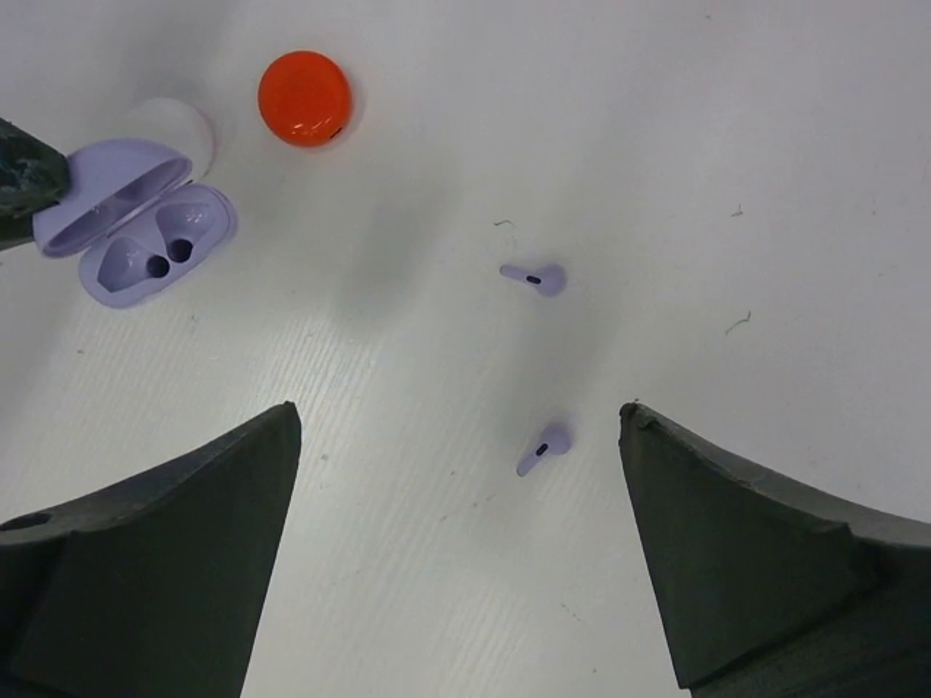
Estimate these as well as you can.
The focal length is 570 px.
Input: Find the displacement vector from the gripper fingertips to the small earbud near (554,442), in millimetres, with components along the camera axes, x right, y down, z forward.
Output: (49, 32, 150)
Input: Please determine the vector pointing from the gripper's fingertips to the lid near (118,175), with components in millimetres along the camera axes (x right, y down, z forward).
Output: (-89, -63, -3)
